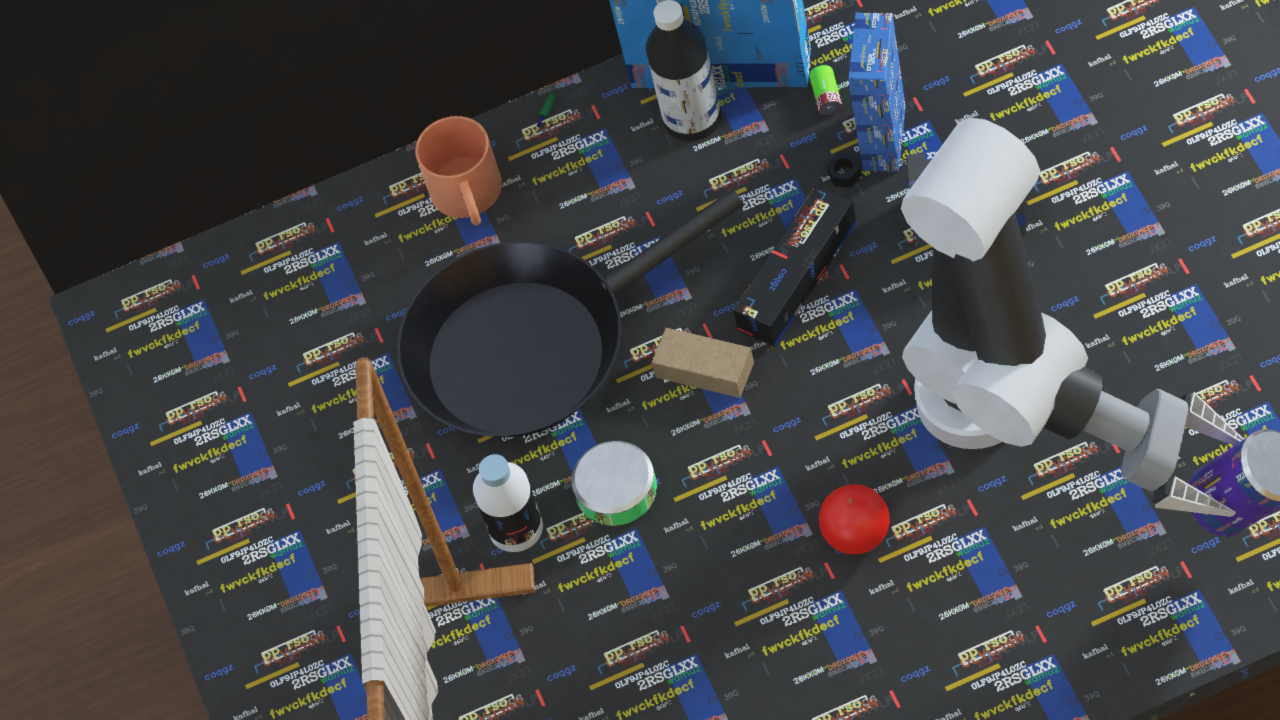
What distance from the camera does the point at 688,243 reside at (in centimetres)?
372.9

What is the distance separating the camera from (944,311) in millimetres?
3429

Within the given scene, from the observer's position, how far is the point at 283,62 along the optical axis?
13.097ft

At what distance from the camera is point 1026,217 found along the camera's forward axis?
374.2 centimetres

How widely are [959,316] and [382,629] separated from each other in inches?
27.42

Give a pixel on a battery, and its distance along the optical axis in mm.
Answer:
[825,90], 3832 mm

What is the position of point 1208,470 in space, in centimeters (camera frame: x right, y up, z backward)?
(55.3, -10.8, -342.4)

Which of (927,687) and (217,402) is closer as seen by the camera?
(927,687)

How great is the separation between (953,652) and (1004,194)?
51.2 cm

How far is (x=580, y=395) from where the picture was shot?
12.154ft

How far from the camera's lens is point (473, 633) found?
358.3 centimetres

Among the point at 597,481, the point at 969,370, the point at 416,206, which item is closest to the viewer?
the point at 969,370

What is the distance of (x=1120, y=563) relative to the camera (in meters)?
3.517

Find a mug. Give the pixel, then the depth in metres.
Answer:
(459, 167), 3.878 metres

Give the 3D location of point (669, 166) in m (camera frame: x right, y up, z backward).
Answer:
(0.032, 0.211, -3.842)

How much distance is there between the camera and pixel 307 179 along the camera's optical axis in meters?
4.179

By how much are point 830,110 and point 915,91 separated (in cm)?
9.6

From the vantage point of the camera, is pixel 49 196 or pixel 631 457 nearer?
pixel 631 457

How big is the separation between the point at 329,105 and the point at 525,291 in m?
0.445
